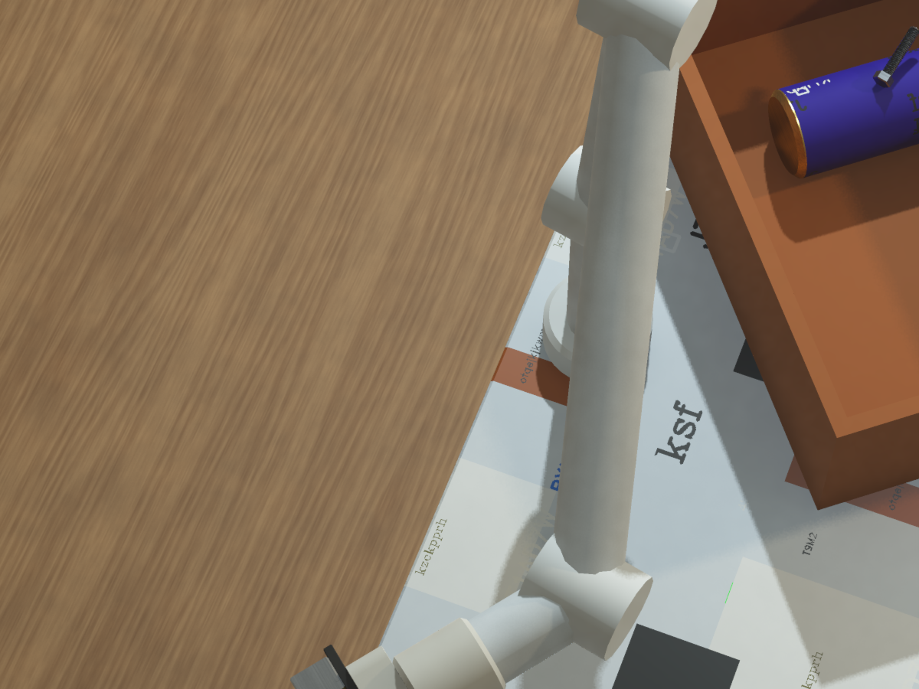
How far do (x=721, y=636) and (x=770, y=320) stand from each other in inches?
8.45

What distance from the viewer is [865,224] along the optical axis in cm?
200.5

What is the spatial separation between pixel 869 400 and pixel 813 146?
18.4cm

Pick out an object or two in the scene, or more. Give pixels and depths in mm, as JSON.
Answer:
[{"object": "bolt", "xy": [895, 59], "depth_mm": 1973}]

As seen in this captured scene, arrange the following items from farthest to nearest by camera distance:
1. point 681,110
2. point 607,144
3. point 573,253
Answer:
point 681,110
point 573,253
point 607,144

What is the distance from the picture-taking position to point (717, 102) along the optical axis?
2.051 meters

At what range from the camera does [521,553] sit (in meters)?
1.899

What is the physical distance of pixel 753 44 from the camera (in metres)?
2.073

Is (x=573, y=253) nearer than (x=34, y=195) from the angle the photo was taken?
Yes

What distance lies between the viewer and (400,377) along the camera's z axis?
2.782m

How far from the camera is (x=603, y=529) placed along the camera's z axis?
1676 mm

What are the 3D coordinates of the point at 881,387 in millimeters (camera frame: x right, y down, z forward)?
(294, 30, 1948)

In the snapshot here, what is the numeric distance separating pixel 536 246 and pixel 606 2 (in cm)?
123.1

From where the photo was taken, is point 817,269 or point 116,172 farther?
point 116,172

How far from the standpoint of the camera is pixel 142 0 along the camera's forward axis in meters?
2.983

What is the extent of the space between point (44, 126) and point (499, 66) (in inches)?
18.90

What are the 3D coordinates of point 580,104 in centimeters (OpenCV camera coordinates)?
(12.6, -25.0, 292.0)

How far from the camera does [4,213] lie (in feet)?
9.414
